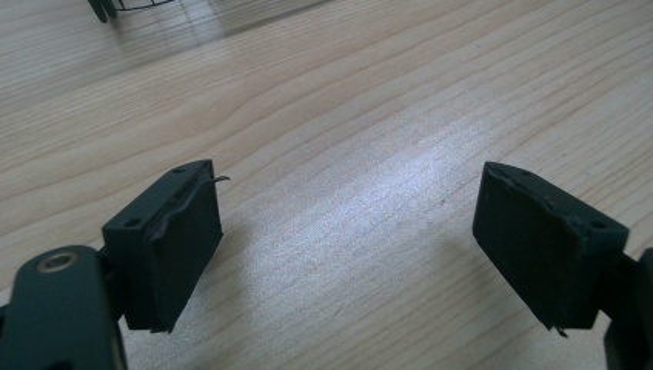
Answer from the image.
1. Which is more close to camera, point (213, 239) or point (442, 105)? Tell me briefly.
Point (213, 239) is closer to the camera.
2. Which is more close to camera, point (419, 319) or point (413, 134)? Tell me briefly.
Point (419, 319) is closer to the camera.
3. Which is more close to camera, point (305, 221) or point (562, 65)? Tell me briefly.
Point (305, 221) is closer to the camera.
4. Checking: how far is point (191, 137) from my camera right now? No need to be exact. Tell me briefly.
I'd estimate 13 cm.
